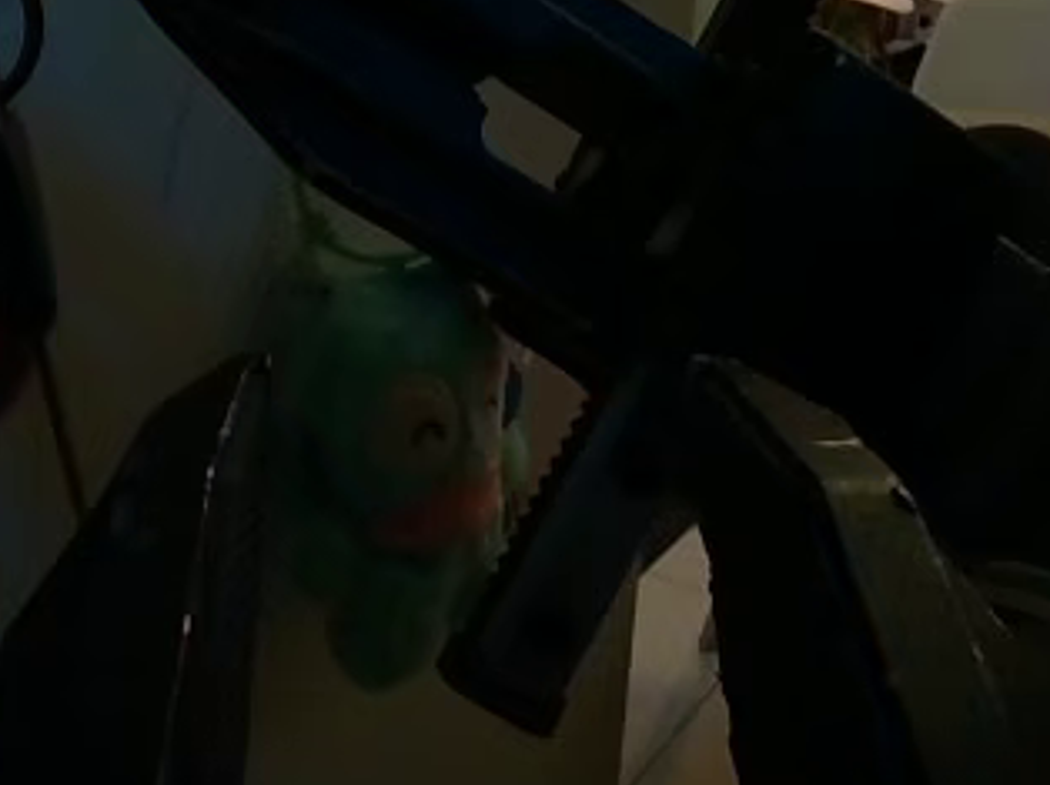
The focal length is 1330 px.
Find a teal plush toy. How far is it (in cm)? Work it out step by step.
Pixel: (396, 382)
Opposite edges: (396, 258), (396, 683)
Apparent size = 683 - 258 = 425 px
True size ≈ 10.1 cm
Distance = focal length × true size / apparent size = 1330 × 10.1 / 425 = 31.6 cm
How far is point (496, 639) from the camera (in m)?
0.140
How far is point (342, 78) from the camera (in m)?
0.143
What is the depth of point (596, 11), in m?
0.146
